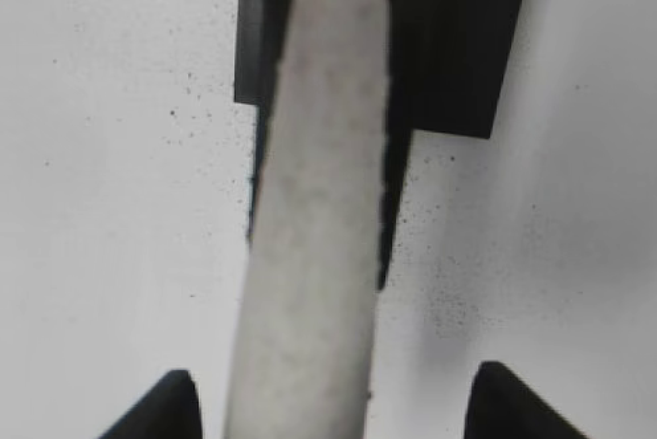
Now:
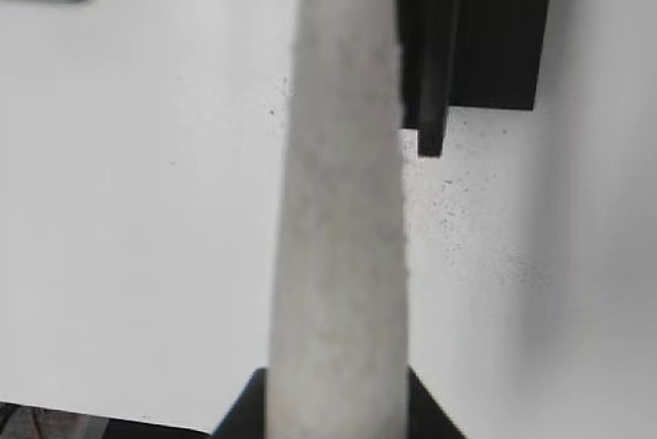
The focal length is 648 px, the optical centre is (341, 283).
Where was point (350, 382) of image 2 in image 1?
moved
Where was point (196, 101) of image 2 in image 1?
[77, 90]
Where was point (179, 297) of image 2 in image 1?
[60, 317]
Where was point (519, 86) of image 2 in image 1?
[478, 113]
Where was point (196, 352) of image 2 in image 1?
[82, 377]
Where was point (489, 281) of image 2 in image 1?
[424, 320]
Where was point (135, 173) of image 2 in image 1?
[0, 170]
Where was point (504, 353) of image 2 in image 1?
[434, 394]
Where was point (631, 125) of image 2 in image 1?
[595, 162]
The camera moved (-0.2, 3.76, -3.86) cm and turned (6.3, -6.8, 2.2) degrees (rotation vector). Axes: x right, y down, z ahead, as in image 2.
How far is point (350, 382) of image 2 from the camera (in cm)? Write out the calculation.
In image 1: it moved, so can't triangulate
Estimated depth ≈ 8.6 cm
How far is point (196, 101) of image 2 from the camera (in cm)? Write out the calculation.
In image 1: (77, 90)
Lens distortion: small
Without the rotation = (77, 90) rotated by (-6.3, 6.8, -2.2) degrees = (163, 180)
Parallax in y = 180 − 101 = 79 px
Pixels from centre = 180 − 283 = -103 px
Depth = (focal length × move down − pixels from centre × move ahead) / parallax = (648 × 3.76 − (-103) × (-3.86)) / 79 = (2436.48 − 397.58) / 79 = 2038.9 / 79 = 25.8 cm
